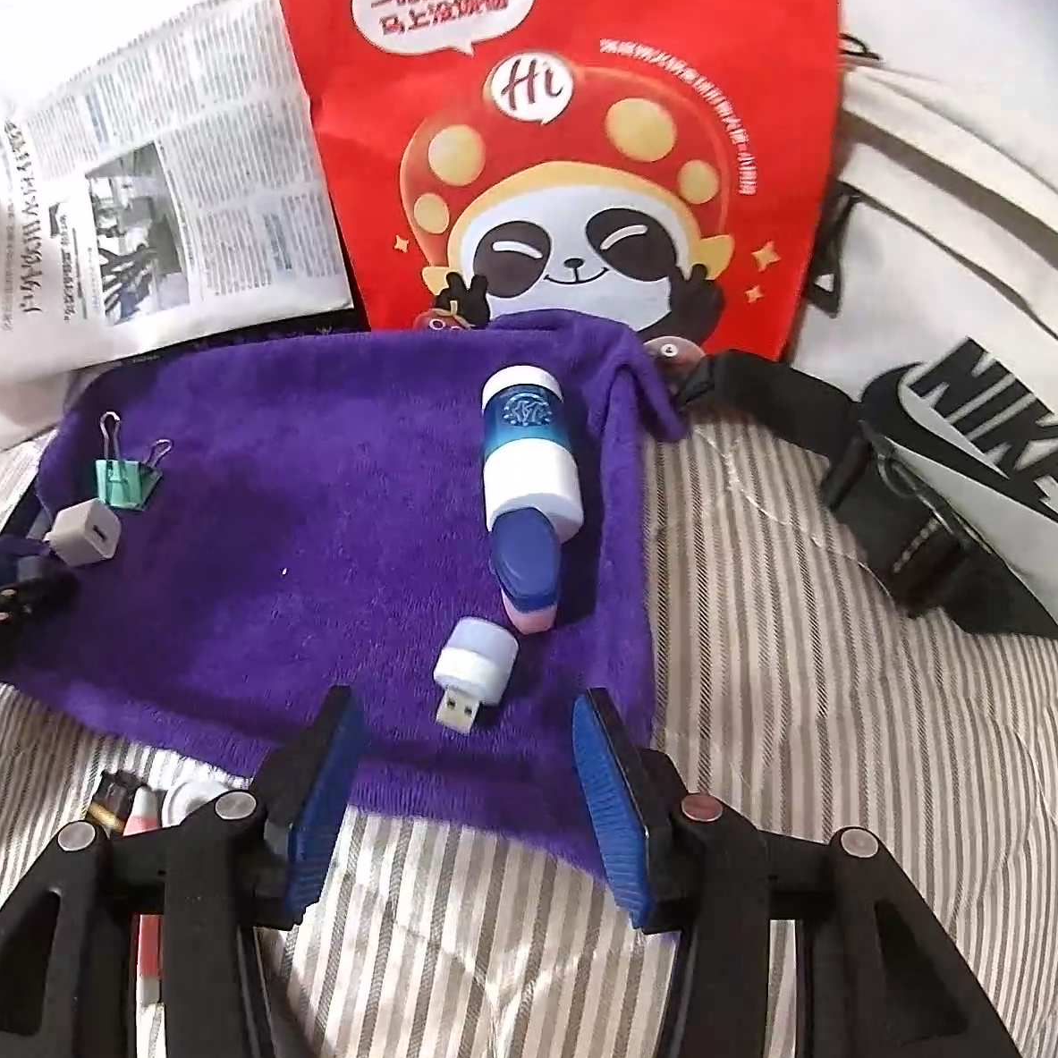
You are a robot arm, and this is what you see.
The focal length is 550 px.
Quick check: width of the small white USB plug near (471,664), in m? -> Just about 0.023 metres.
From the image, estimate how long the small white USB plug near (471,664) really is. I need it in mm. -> 37 millimetres end to end.
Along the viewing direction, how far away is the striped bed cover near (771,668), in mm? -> Close to 180 millimetres.
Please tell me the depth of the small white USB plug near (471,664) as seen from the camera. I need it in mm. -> 169 millimetres from the camera.
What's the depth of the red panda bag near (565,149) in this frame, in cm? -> The depth is 18.0 centimetres.
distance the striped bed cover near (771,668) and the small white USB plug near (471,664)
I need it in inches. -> They're about 4.4 inches apart.
